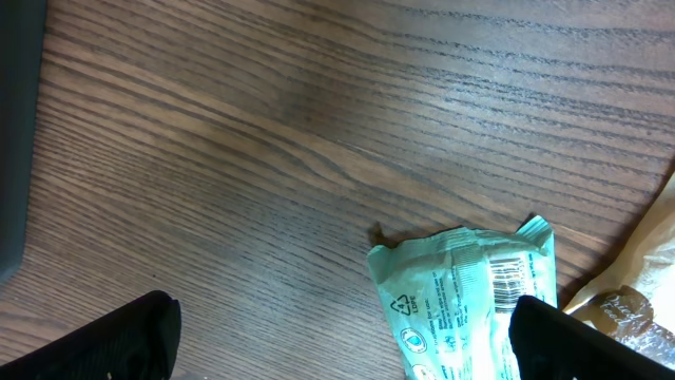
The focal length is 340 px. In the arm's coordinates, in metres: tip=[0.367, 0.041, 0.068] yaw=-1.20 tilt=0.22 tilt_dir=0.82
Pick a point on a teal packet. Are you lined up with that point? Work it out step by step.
Teal packet: pixel (454, 278)
Where the gripper would land: (351, 221)
Offset right in the image ≈ 0.046 m
Offset up in the image ≈ -0.016 m
Image right, in the arm's axes = (cos(yaw), sin(yaw)) = (cos(-1.20), sin(-1.20)) = (0.362, -0.932)
Image up, in the arm's axes = (-sin(yaw), cos(yaw)) = (0.932, 0.362)
Move = offset right · image right + offset up · image up = 0.046 · (0.362, -0.932) + (-0.016) · (0.932, 0.362) = (0.002, -0.049) m
Target = tip + move = (0.367, 0.041) + (0.002, -0.049) = (0.369, -0.008) m
Length of the move = √(0.002² + (-0.049)²) = 0.049 m
Lined up (within 0.02 m)? 0.049 ≥ 0.02, so no
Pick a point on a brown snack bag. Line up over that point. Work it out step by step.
Brown snack bag: pixel (624, 302)
Where the gripper would land: (351, 221)
Offset right in the image ≈ 0.117 m
Offset up in the image ≈ -0.024 m
Image right, in the arm's axes = (cos(yaw), sin(yaw)) = (cos(-1.20), sin(-1.20)) = (0.362, -0.932)
Image up, in the arm's axes = (-sin(yaw), cos(yaw)) = (0.932, 0.362)
Move = offset right · image right + offset up · image up = 0.117 · (0.362, -0.932) + (-0.024) · (0.932, 0.362) = (0.020, -0.118) m
Target = tip + move = (0.367, 0.041) + (0.020, -0.118) = (0.387, -0.077) m
Length of the move = √(0.020² + (-0.118)²) = 0.120 m
Lined up to begin with (within 0.02 m)? 0.120 ≥ 0.02, so no
